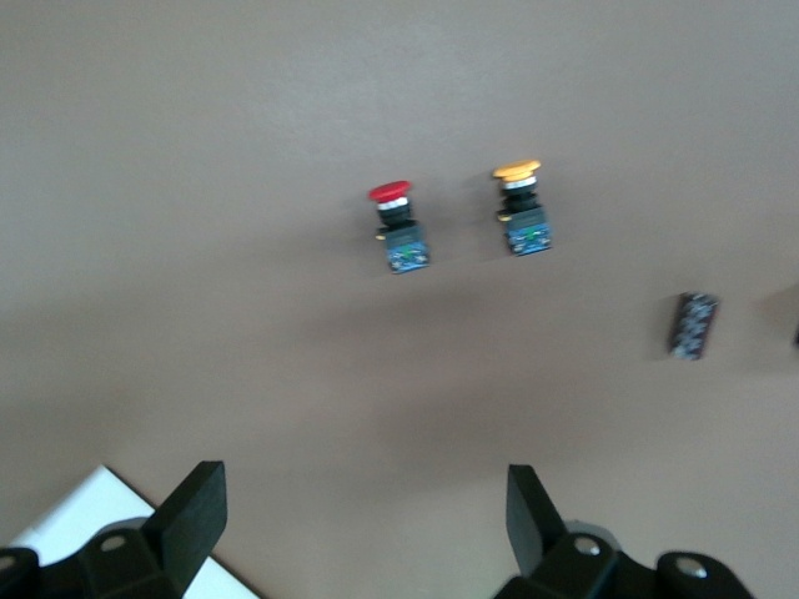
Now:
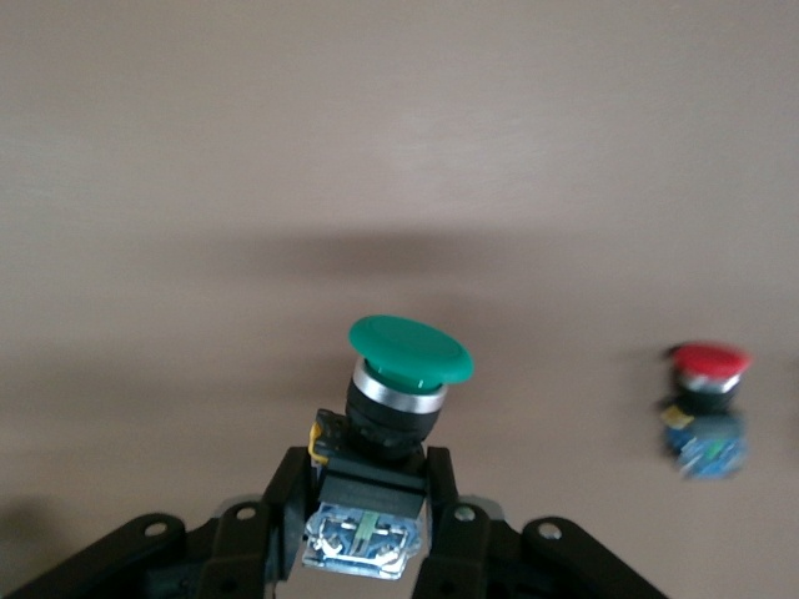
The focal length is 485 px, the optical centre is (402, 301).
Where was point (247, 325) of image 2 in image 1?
[81, 243]
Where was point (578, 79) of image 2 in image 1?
[246, 20]
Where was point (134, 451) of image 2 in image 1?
[33, 351]
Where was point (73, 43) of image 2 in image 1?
out of view
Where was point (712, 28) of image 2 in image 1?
out of view
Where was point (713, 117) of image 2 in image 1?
[346, 28]
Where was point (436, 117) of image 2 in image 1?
[160, 68]
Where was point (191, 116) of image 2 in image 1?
out of view
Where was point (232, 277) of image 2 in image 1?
[60, 211]
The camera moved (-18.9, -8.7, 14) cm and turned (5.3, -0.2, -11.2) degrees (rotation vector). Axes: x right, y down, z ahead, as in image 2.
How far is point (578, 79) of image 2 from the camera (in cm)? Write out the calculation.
Same point in image 1: (246, 20)
Lens distortion: small
Without the rotation = (246, 20) rotated by (-5.3, 0.2, 11.2) degrees = (306, 54)
Parallax in x = 306 - 578 = -272 px
Pixels from centre = 306 - 402 = -96 px
Depth = (focal length * move right - pixels from centre * move ahead) / parallax = (485 * (-18.9) - (-96) * 14) / (-272) = (-9166.5 - (-1344)) / (-272) = -7822.5 / (-272) = 28.8 cm
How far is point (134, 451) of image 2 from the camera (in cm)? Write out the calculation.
Same point in image 1: (33, 351)
Lens distortion: small
Without the rotation = (33, 351) rotated by (-5.3, 0.2, 11.2) degrees = (26, 323)
Parallax in y = 323 - 451 = -128 px
Pixels from centre = 323 - 301 = 22 px
Depth = (focal length * move down - pixels from centre * move ahead) / parallax = (485 * (-8.7) - 22 * 14) / (-128) = (-4219.5 - 308) / (-128) = -4527.5 / (-128) = 35.4 cm
